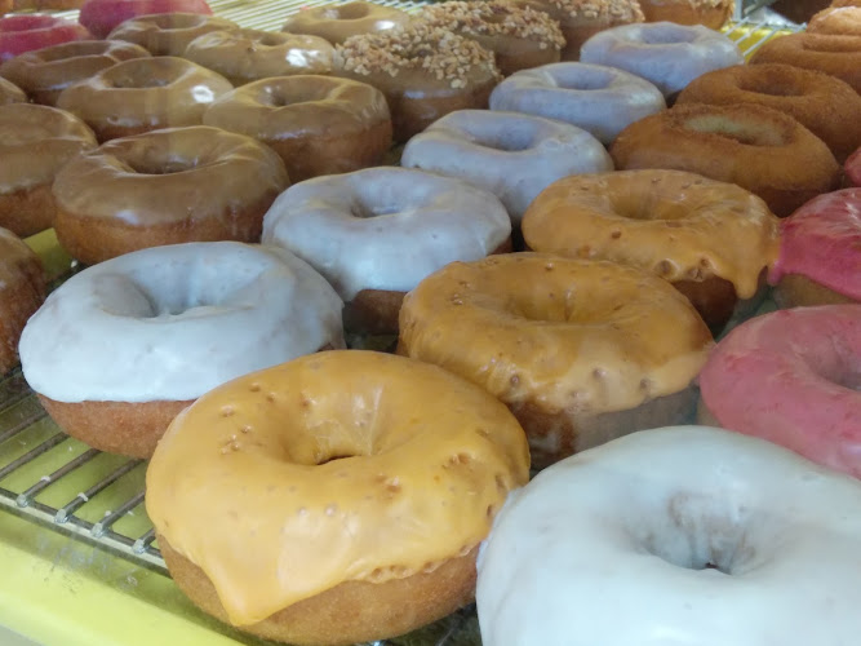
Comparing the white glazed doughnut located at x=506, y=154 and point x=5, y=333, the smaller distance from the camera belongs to point x=5, y=333.
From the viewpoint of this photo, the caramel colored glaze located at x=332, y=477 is 13.1 inches away.
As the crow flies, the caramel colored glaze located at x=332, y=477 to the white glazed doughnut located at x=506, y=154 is 8.1 inches.
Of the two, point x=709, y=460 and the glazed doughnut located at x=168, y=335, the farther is the glazed doughnut located at x=168, y=335.
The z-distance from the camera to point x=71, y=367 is 15.4 inches.
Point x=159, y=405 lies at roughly 15.3 inches from the camera.
